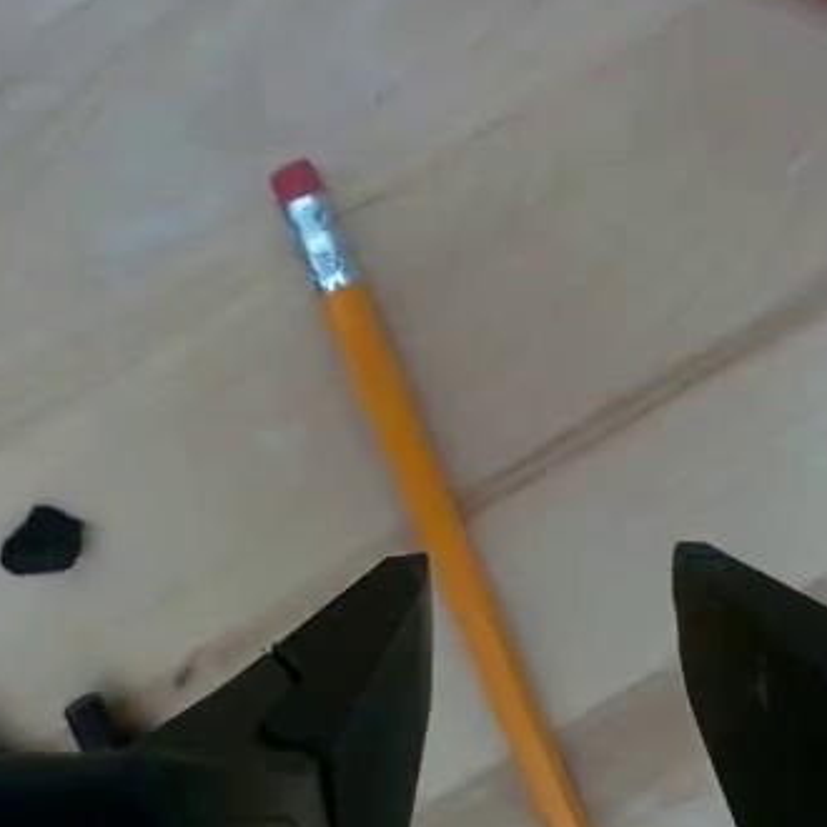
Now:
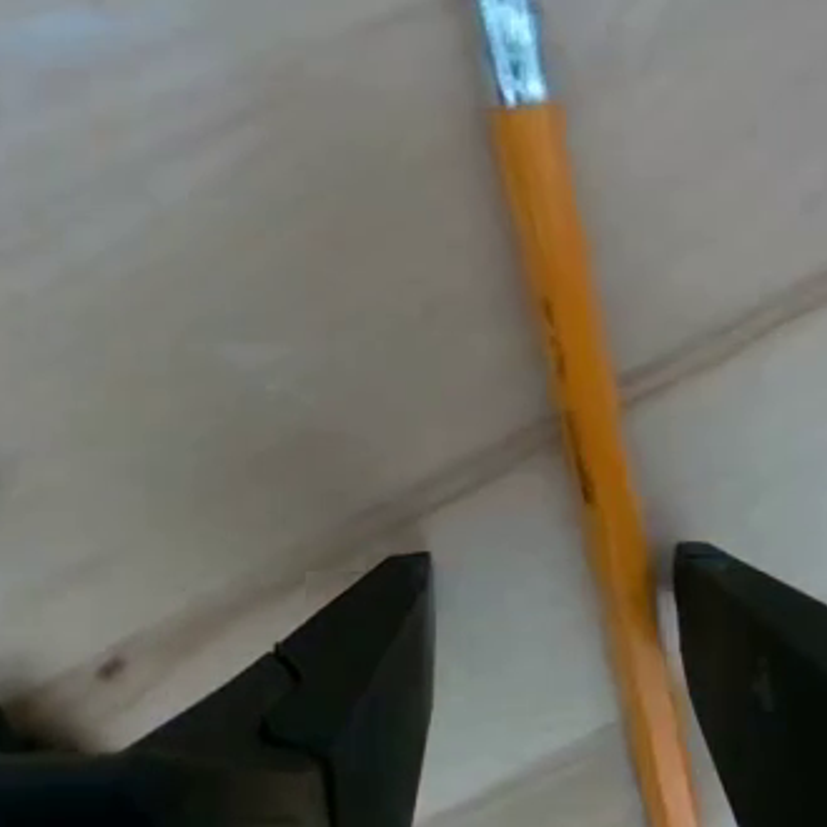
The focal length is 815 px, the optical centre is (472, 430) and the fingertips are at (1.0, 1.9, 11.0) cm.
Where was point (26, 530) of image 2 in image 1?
[123, 570]
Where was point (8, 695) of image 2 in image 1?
[113, 695]
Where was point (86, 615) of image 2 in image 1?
[167, 632]
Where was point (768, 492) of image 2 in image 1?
[684, 524]
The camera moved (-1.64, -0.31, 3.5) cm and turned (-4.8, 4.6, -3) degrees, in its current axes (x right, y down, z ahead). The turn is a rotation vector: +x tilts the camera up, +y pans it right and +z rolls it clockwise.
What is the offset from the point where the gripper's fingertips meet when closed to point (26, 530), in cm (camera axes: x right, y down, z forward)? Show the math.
Match in image 1: (123, 570)
Lens distortion: small
Corrected for the turn = (123, 570) rotated by (4.8, -4.6, 3) degrees = (41, 484)
Disparity in y = 484 - 530 = -46 px
Pixels from centre = 484 - 430 = 54 px
Depth = (focal length * move down - pixels from centre * move ahead) / disparity = (815 * (-0.31) - 54 * 3.5) / (-46) = (-252.65 - 189) / (-46) = -441.65 / (-46) = 9.6 cm
Right of the camera = (x - centre x) * depth / focal length = (26 - 472) * 9.6 / 815 = -5.3 cm
Down from the camera = (y - centre y) * depth / focal length = (530 - 430) * 9.6 / 815 = 1.2 cm
From the fingertips = (right, down, depth) - fingertips = (-5.3, 1.2, 9.6) - (1.0, 1.9, 11.0) = (-6.3, -0.7, -1.4) cm
Between the fingers? no
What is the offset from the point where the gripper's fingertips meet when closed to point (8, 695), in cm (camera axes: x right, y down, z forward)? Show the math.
Match in image 1: (113, 695)
Lens distortion: small
Corrected for the turn = (113, 695) rotated by (4.8, -4.6, 3) degrees = (29, 609)
Disparity in y = 609 - 695 = -86 px
Pixels from centre = 609 - 430 = 179 px
Depth = (focal length * move down - pixels from centre * move ahead) / disparity = (815 * (-0.31) - 179 * 3.5) / (-86) = (-252.65 - 626.5) / (-86) = -879.15 / (-86) = 10.2 cm
Right of the camera = (x - centre x) * depth / focal length = (8 - 472) * 10.2 / 815 = -5.8 cm
Down from the camera = (y - centre y) * depth / focal length = (695 - 430) * 10.2 / 815 = 3.3 cm
From the fingertips = (right, down, depth) - fingertips = (-5.8, 3.3, 10.2) - (1.0, 1.9, 11.0) = (-6.8, 1.4, -0.8) cm
Between the fingers? no
